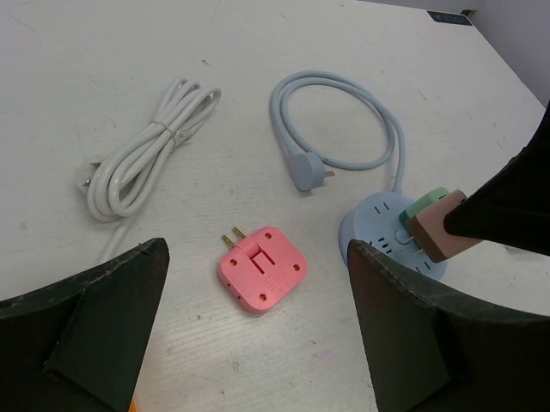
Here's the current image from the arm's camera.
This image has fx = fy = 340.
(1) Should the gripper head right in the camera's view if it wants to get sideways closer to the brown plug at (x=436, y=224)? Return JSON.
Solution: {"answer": "yes"}
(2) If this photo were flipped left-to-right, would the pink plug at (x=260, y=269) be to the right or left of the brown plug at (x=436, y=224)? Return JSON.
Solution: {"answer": "right"}
